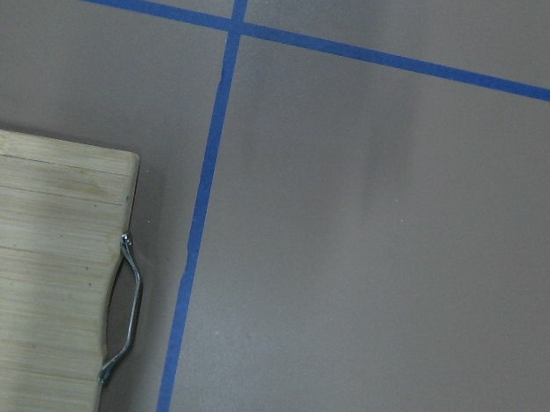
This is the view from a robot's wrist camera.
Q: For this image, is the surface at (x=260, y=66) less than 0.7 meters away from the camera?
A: Yes
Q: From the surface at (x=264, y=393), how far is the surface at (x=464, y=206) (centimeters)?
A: About 22.9 centimeters
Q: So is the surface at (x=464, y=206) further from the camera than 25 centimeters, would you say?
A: Yes
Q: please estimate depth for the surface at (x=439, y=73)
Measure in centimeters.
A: About 33.9 centimeters
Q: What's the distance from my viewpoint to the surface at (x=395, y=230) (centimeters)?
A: About 34.0 centimeters
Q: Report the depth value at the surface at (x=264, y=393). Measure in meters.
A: About 0.335 meters
